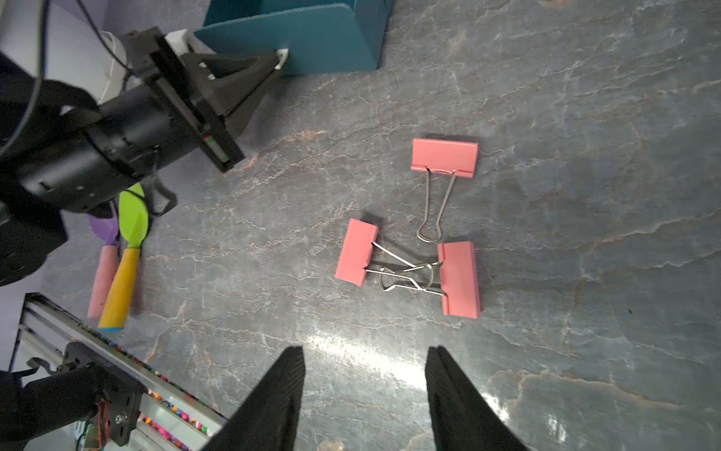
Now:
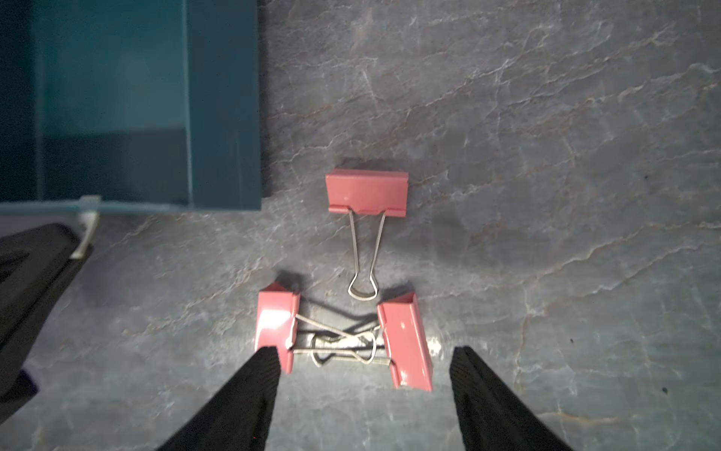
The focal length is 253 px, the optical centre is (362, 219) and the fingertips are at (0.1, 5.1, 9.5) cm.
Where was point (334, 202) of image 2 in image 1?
[416, 162]
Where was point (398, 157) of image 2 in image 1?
[472, 134]
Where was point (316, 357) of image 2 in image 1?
[382, 285]
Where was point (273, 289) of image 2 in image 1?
[359, 221]
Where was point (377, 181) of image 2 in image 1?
[452, 146]
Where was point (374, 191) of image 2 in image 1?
[448, 154]
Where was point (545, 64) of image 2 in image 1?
[614, 63]
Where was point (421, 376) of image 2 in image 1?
[470, 316]
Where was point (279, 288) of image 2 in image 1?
[363, 222]
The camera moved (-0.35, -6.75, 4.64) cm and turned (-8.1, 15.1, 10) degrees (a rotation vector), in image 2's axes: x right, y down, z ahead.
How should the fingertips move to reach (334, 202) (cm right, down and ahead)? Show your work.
Same point in image 1: (416, 162)
Lens distortion: small
Corrected for the turn = (416, 162) rotated by (8.1, -15.1, -10) degrees = (335, 121)
Parallax in y = 121 − 202 = -81 px
Pixels from centre = 121 − 219 = -98 px
Depth = (focal length × move down − pixels from centre × move ahead) ÷ parallax = (253 × (-6.75) − (-98) × 4.64) ÷ (-81) = (-1707.75 − (-454.72)) ÷ (-81) = -1253.03 ÷ (-81) = 15.5 cm
Right of the camera = (x − centre x) × depth ÷ focal length = (334 − 362) × 15.5 ÷ 253 = -1.7 cm
Down from the camera = (y − centre y) × depth ÷ focal length = (202 − 219) × 15.5 ÷ 253 = -1.0 cm
From the fingertips = (right, down, depth) − fingertips = (-1.7, -1.0, 15.5) − (0.1, 5.1, 9.5) = (-1.8, -6.1, 6.0) cm
Between the fingers? no
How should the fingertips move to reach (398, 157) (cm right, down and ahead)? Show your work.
Same point in image 1: (472, 134)
Lens distortion: small
Corrected for the turn = (472, 134) rotated by (8.1, -15.1, -10) degrees = (385, 87)
Parallax in y = 87 − 157 = -70 px
Pixels from centre = 87 − 219 = -132 px
Depth = (focal length × move down − pixels from centre × move ahead) ÷ parallax = (253 × (-6.75) − (-132) × 4.64) ÷ (-70) = (-1707.75 − (-612.48)) ÷ (-70) = -1095.27 ÷ (-70) = 15.6 cm
Right of the camera ≈ 2.3 cm
Down from the camera ≈ -3.6 cm
From the fingertips = (right, down, depth) − fingertips = (2.3, -3.6, 15.6) − (0.1, 5.1, 9.5) = (2.2, -8.7, 6.1) cm
Between the fingers? no
